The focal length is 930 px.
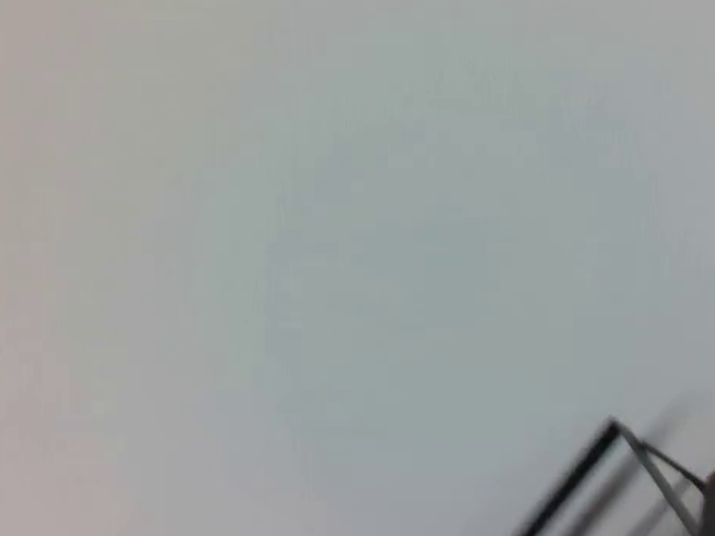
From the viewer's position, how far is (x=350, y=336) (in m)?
0.509

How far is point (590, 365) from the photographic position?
1.716 feet

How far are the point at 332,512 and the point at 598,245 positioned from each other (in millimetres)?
216

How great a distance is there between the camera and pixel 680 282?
1.681 feet

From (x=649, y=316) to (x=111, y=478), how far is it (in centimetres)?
30.9

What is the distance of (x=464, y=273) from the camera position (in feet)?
1.652

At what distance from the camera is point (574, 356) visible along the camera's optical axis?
1.711 feet

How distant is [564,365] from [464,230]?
100 millimetres

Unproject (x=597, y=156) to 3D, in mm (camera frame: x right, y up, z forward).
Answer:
(126, 59, 488)

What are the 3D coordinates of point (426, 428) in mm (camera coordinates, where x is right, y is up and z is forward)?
(39, -92, 529)

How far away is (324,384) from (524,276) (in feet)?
0.411

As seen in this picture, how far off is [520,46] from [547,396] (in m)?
0.195

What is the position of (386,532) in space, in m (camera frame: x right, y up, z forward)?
(0.017, -0.157, 0.554)

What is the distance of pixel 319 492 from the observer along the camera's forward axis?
53.8 cm

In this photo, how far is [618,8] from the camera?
1.509 ft

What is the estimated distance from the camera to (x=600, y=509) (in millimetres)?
582

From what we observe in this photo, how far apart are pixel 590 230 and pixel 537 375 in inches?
3.47

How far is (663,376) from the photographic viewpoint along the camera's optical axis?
1.765 ft
